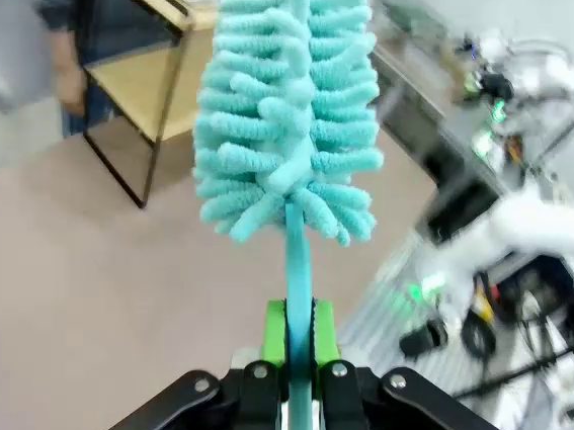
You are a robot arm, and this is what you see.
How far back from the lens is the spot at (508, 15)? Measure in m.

2.48 m.

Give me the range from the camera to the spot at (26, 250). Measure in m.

0.47 m.

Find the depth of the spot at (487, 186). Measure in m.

2.26 m.

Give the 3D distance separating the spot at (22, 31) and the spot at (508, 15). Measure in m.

3.89 m.

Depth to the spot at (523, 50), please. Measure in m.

1.49 m.

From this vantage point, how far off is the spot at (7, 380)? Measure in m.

0.35 m.

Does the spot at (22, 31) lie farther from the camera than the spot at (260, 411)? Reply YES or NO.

YES.

